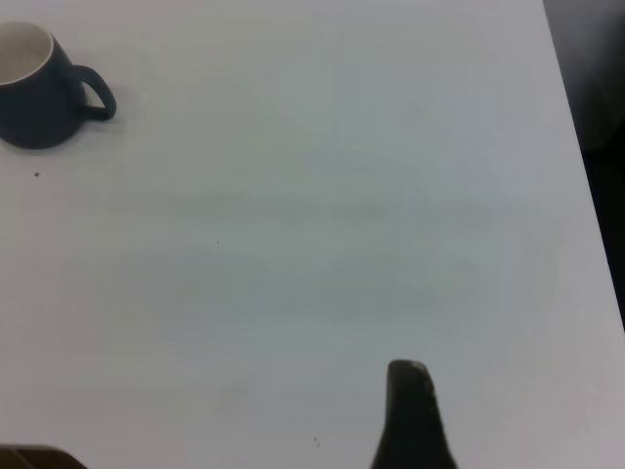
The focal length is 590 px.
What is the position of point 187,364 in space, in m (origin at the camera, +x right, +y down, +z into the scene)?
(-0.095, 0.099, 0.469)

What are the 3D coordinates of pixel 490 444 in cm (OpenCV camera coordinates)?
(13.6, 15.1, 44.3)

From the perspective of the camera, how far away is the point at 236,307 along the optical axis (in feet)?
1.612

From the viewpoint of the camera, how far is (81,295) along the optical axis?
496 millimetres

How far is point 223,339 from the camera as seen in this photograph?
1.570 ft

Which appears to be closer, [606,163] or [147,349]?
[147,349]

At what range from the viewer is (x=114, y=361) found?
47.0 centimetres

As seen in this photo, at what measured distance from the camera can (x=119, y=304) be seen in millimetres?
492

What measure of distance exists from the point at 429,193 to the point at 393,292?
10.5cm

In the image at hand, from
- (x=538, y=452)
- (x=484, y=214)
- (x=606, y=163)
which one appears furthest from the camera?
(x=606, y=163)

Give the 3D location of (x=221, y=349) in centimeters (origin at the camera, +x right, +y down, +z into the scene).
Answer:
(-6.9, 8.8, 47.5)

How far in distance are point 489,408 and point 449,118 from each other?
0.278m

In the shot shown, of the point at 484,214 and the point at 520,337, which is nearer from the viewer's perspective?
the point at 520,337

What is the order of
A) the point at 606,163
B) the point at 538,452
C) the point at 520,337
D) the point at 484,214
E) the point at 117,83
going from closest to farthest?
1. the point at 538,452
2. the point at 520,337
3. the point at 484,214
4. the point at 117,83
5. the point at 606,163

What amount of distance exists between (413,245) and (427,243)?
0.012 m

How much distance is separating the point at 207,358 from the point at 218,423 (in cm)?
5.1

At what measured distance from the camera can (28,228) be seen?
0.525 meters

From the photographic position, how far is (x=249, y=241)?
0.519m

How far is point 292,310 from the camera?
490 mm

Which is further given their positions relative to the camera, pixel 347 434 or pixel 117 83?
pixel 117 83

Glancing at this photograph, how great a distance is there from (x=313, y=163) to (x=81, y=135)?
22.4cm

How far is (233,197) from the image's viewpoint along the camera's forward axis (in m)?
0.540

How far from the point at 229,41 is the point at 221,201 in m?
0.196
